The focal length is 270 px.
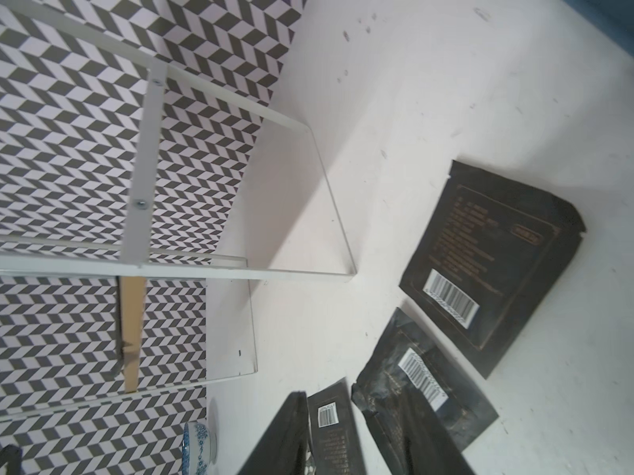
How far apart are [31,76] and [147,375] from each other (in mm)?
616

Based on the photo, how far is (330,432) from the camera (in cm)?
22.9

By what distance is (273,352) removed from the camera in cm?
35.0

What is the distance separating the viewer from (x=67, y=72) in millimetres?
425

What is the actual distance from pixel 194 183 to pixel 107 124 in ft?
0.566

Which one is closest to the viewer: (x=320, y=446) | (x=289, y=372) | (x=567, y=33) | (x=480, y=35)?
(x=567, y=33)

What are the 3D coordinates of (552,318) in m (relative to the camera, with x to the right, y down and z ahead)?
(0.106, 0.034, 0.112)

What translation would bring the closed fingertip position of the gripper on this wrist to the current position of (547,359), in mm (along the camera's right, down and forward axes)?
(97, -3, 18)

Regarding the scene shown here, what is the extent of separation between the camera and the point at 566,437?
103 mm

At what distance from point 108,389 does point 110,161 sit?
1.663 feet

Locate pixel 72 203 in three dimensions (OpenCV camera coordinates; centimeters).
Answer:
(-54.1, -6.9, 62.4)

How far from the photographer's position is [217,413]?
53.8 centimetres

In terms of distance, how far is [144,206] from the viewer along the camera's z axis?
16.7cm

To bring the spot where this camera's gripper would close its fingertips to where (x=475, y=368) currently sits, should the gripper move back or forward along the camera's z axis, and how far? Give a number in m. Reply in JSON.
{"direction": "forward", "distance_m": 0.039}

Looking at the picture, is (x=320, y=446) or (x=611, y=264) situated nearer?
(x=611, y=264)

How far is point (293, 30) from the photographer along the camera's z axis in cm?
41.1

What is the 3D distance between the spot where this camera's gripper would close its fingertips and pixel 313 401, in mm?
194

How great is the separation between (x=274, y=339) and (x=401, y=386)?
21.8cm

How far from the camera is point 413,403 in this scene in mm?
79

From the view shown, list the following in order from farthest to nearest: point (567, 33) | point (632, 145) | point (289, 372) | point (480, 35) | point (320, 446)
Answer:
1. point (289, 372)
2. point (320, 446)
3. point (480, 35)
4. point (567, 33)
5. point (632, 145)

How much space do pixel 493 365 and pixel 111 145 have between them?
661mm

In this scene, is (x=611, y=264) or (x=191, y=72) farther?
(x=191, y=72)

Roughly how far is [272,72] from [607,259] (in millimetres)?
486

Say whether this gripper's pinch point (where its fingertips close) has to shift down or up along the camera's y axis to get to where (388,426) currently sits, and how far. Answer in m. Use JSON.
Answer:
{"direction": "down", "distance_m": 0.066}

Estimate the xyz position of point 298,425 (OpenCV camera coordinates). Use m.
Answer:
(-0.005, 0.054, 0.080)

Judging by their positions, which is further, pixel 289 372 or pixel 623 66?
pixel 289 372

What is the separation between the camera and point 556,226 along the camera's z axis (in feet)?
0.365
